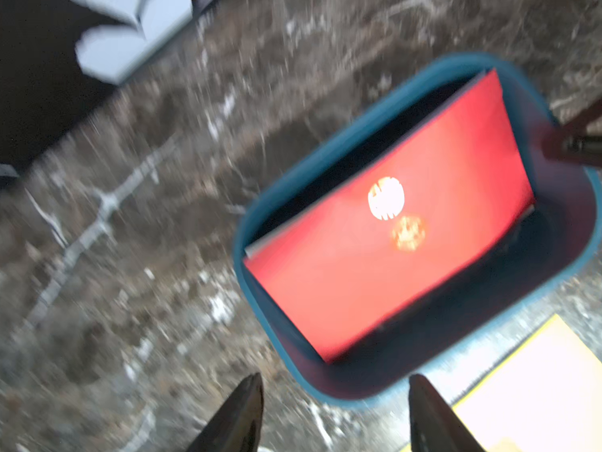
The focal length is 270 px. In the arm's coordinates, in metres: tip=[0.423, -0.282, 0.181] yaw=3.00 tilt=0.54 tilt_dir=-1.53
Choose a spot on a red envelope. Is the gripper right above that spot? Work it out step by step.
Red envelope: pixel (425, 211)
Spot straight below the gripper: (346, 309)
Error right in the picture: about 0.062 m
Error up in the picture: about 0.074 m
Picture right, in the arm's axes = (cos(yaw), sin(yaw)) = (cos(3.00), sin(3.00)) = (-0.990, 0.141)
Picture up, in the arm's axes = (-sin(yaw), cos(yaw)) = (-0.141, -0.990)
Move = error right * picture right + error up * picture up = 0.062 * (-0.990, 0.141) + 0.074 * (-0.141, -0.990) = (-0.072, -0.065) m
Target = tip + move = (0.423, -0.282) + (-0.072, -0.065) = (0.351, -0.347) m
Distance to move = sqrt((-0.072)^2 + (-0.065)^2) = 0.097 m
Lined up (within 0.02 m)? 0.097 >= 0.02, so no
